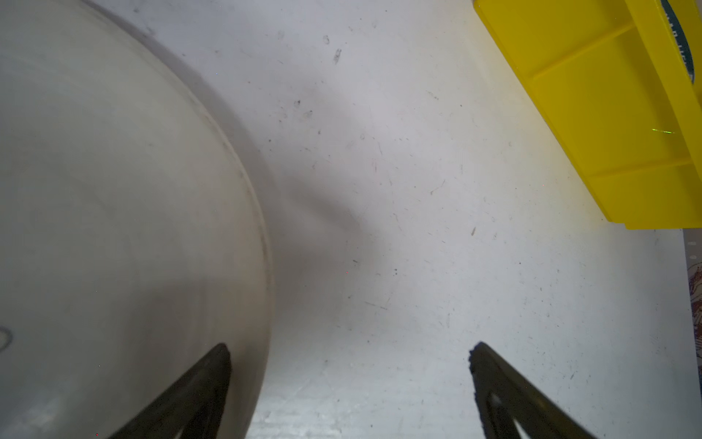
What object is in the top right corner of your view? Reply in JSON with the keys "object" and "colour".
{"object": "plastic bin", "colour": "yellow"}
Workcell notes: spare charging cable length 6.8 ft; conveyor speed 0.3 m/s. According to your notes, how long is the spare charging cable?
The spare charging cable is 6.8 ft long.
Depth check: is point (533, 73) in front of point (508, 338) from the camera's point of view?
No
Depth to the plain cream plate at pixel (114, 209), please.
Its depth is about 9.5cm.
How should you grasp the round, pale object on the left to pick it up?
Gently, by its rim.
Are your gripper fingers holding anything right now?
No, there is nothing between my gripper fingers.
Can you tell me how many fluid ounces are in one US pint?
16 fluid ounces
